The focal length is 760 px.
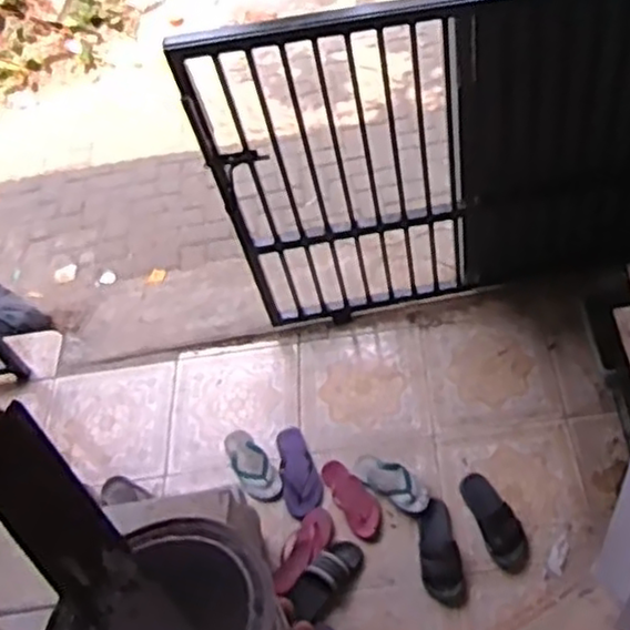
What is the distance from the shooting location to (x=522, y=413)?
7.317ft

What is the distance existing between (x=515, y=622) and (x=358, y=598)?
413 millimetres

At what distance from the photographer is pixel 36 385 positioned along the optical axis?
8.758ft

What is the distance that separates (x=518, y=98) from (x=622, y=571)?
1.24 m

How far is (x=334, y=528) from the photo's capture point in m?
2.16

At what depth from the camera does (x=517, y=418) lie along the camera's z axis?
7.307ft

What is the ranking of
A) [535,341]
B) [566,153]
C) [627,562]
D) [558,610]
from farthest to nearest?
1. [535,341]
2. [566,153]
3. [558,610]
4. [627,562]

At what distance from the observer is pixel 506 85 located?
6.568 ft

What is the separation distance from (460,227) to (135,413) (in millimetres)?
1185

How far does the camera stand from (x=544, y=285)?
240.3cm

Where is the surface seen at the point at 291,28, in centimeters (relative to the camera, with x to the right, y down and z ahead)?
(-5.2, -65.2, 169.4)

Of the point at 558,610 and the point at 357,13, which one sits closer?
the point at 357,13

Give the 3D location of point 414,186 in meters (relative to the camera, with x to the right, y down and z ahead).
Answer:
(0.328, -0.422, 2.442)

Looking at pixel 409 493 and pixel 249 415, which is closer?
pixel 409 493

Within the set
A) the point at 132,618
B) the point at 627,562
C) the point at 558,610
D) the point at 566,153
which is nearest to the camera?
the point at 132,618

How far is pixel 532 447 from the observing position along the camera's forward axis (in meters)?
2.17

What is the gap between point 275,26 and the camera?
5.536 feet

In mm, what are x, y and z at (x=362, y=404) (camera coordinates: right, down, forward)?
(155, 275, 2399)

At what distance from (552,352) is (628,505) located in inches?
38.49

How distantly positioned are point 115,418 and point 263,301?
584 millimetres

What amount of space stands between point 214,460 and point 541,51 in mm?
1522

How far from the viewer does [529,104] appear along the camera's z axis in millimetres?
2037
